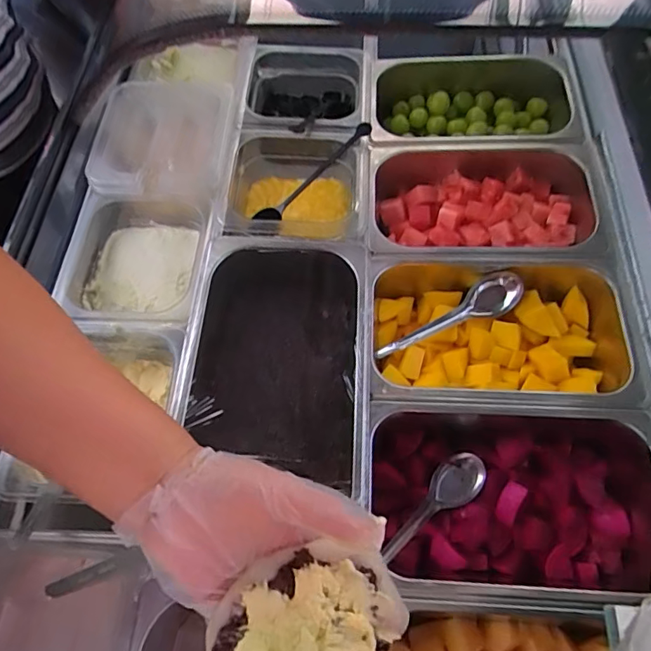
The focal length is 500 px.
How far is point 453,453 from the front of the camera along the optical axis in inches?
19.55

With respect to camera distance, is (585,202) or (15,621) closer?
(15,621)

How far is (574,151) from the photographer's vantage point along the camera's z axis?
23.82 inches

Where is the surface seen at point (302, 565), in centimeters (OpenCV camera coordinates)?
(-1.4, 14.7, 30.4)

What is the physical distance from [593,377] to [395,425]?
21.1 cm

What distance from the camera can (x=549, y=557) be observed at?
0.455 metres

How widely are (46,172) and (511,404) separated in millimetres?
613

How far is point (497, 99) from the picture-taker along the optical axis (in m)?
0.712

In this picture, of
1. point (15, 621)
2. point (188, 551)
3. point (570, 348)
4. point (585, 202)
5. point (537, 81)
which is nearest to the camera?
point (188, 551)

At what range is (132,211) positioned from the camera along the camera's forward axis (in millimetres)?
600

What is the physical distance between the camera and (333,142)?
0.631 m

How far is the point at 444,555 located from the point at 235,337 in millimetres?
301

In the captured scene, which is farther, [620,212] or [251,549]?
[620,212]

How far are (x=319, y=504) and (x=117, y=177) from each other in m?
0.468

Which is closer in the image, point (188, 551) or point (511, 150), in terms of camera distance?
point (188, 551)

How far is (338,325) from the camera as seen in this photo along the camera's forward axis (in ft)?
1.846

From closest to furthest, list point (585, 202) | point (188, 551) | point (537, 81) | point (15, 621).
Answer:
point (188, 551)
point (15, 621)
point (585, 202)
point (537, 81)

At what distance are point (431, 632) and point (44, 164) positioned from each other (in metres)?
0.675

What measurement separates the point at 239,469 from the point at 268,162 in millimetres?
506

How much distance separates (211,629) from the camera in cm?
29.7

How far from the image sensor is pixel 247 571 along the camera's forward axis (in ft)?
1.010

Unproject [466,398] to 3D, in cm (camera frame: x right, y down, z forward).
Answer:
(13.2, 6.9, 46.3)

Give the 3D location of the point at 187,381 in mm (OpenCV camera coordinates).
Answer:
(-132, 53, 473)
